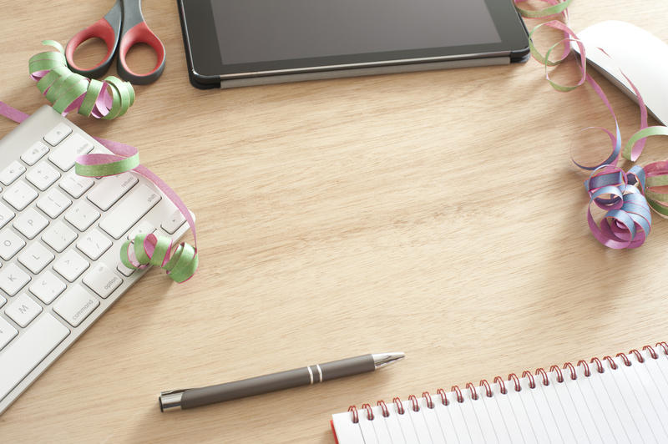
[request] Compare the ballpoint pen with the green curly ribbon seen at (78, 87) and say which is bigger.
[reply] The ballpoint pen, at its longest.
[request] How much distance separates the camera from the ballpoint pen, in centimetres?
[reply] I'd say 50.8cm.
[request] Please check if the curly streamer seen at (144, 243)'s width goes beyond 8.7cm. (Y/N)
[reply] N.
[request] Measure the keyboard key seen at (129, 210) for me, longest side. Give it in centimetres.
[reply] Approximately 3.8cm.
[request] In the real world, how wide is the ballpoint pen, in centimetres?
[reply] My estimate is 0.9cm.
